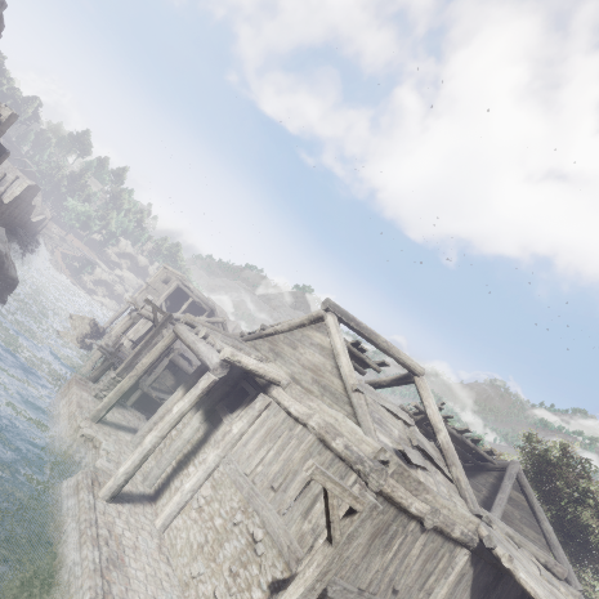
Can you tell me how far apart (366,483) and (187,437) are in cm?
721

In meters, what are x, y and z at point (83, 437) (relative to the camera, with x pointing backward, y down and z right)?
(-13.84, 4.90, -7.68)

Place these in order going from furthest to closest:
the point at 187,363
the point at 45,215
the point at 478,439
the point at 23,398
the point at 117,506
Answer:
1. the point at 45,215
2. the point at 187,363
3. the point at 478,439
4. the point at 23,398
5. the point at 117,506

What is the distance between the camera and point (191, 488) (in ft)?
39.2

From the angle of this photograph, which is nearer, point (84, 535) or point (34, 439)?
point (84, 535)

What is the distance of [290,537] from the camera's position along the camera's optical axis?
30.0 ft

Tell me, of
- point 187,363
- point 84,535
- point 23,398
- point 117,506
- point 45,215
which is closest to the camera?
point 84,535

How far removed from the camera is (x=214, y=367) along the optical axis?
11890 millimetres

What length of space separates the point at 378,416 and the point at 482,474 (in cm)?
1411

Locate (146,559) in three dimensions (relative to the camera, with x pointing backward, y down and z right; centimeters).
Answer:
(-995, 663, -392)

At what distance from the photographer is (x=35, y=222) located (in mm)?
58366

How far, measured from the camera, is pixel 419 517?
10.1 meters

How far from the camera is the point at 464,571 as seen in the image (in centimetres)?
1177

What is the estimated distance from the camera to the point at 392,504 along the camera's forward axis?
965 cm

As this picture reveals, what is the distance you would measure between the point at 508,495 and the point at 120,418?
17.2 m

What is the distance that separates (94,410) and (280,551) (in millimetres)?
9412

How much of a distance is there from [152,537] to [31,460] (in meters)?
4.68

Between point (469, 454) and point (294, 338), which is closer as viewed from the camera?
point (294, 338)

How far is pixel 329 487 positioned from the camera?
234 inches

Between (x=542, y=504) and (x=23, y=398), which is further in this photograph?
(x=542, y=504)

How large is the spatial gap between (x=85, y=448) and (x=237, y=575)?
7.63m

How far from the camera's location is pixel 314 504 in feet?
30.7

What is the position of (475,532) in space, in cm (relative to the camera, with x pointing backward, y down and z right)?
(-1174, 657, 489)
